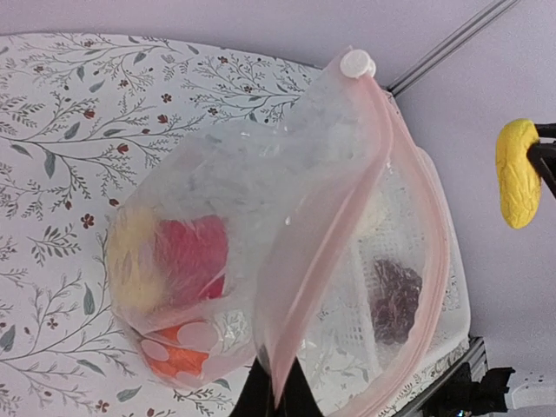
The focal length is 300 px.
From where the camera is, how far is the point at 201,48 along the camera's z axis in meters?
0.465

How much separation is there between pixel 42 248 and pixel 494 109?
0.871m

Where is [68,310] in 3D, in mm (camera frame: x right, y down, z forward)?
(-222, 113, 250)

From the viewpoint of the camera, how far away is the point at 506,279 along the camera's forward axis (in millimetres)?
539

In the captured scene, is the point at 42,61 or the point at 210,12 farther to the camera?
the point at 210,12

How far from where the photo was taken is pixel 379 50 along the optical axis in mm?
612

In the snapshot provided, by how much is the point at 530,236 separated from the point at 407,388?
42.5 centimetres

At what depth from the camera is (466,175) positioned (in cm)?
62.7

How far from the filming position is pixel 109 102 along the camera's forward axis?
352 mm

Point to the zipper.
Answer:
[330,234]

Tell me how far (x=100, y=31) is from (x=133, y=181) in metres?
0.292

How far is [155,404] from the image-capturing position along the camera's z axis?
25.7cm

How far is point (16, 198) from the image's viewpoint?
0.254 m

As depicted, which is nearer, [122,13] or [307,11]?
[122,13]

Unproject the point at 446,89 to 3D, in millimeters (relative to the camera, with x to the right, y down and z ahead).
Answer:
(448, -300, 646)

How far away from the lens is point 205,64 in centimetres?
45.5

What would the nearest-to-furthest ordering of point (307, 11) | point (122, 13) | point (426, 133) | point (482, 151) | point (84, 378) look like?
point (84, 378), point (122, 13), point (307, 11), point (482, 151), point (426, 133)

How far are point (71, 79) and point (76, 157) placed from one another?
133 mm
